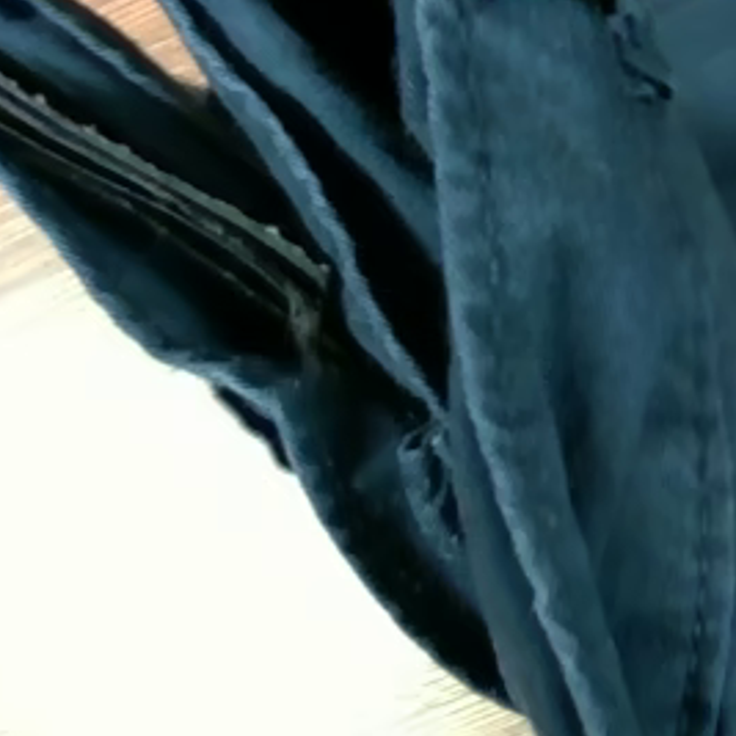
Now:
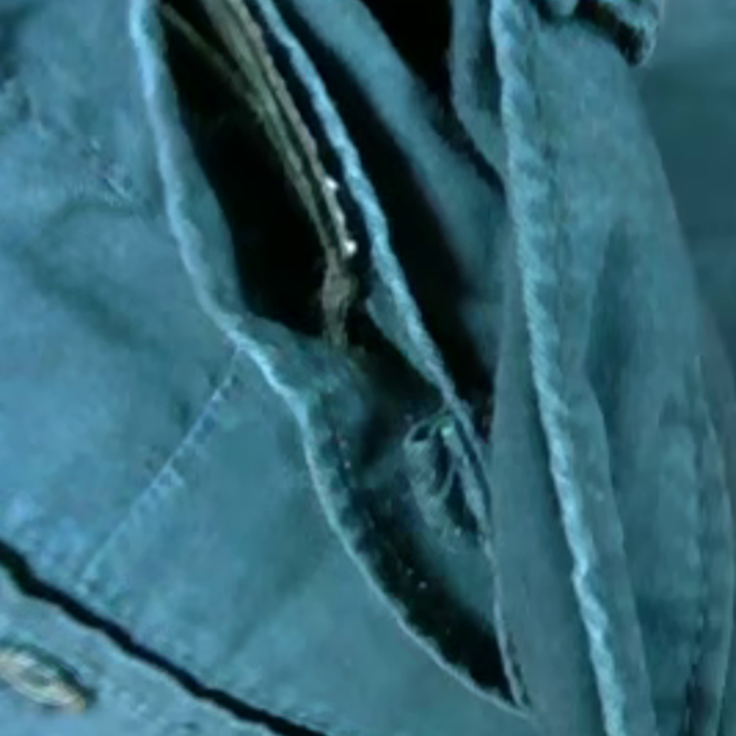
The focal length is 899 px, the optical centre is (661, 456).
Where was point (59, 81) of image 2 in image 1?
out of view
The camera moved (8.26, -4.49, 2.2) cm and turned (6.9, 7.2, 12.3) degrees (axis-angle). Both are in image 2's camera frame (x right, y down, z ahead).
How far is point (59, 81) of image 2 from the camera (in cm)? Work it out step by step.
Same point in image 1: out of view, so can't triangulate
Depth by eye ~ 22.3 cm
